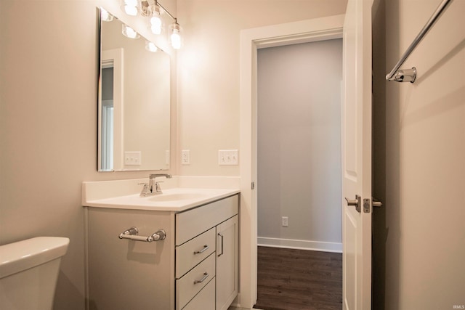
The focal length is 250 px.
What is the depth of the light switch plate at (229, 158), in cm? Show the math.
Opposite edges: (218, 157), (238, 157)
Actual size ≈ 15.9 cm
Size in the image = 238 − 218 = 20 px
Depth = focal length × actual size ÷ size in the image = 250 × 15.9 ÷ 20 = 198.8 cm
